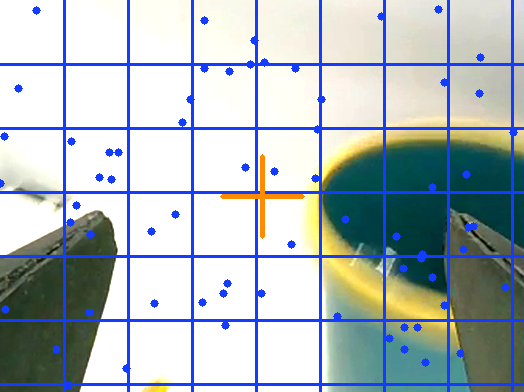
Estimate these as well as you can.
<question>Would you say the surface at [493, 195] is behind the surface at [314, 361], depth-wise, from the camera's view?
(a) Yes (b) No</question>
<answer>(b) No</answer>
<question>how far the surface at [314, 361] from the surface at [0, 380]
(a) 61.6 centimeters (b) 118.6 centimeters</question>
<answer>(a) 61.6 centimeters</answer>
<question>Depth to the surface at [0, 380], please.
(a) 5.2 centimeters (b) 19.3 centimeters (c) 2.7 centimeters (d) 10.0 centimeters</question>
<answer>(d) 10.0 centimeters</answer>
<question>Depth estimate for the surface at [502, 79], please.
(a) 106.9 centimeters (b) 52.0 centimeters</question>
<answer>(b) 52.0 centimeters</answer>
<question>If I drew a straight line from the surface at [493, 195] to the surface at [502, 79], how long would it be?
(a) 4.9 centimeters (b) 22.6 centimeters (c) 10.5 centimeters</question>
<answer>(c) 10.5 centimeters</answer>
